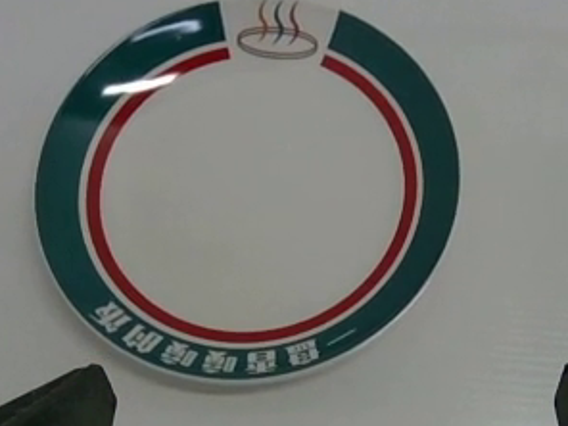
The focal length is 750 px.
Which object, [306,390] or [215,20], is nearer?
[306,390]

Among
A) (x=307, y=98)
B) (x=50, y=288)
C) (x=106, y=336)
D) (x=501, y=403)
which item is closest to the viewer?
(x=501, y=403)

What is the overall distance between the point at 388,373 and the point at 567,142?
0.15 meters

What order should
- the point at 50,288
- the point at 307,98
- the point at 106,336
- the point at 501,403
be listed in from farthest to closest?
the point at 307,98
the point at 50,288
the point at 106,336
the point at 501,403

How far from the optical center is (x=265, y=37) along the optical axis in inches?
16.08

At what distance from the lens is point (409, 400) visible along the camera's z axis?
32.4 cm

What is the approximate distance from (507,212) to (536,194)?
1.7cm

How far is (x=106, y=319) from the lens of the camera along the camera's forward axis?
35.0 cm

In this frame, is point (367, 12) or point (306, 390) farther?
point (367, 12)

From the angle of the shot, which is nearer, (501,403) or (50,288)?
(501,403)

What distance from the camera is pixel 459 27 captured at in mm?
406

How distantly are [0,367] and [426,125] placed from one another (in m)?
0.23

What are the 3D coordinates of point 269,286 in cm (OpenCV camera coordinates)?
(-0.6, 3.5, 35.3)

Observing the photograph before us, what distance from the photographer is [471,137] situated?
37.7 centimetres

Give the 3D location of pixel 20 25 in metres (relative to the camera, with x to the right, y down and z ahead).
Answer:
(-0.142, -0.100, 0.438)

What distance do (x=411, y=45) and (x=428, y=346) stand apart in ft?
0.54

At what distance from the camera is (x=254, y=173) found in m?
0.38

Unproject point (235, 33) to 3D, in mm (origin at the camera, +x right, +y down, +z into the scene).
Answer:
(-24, -93, 411)

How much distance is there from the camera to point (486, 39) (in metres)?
0.40

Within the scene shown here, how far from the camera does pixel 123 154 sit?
0.39m

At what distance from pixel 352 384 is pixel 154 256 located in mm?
113

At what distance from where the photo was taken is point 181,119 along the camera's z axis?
39.7cm
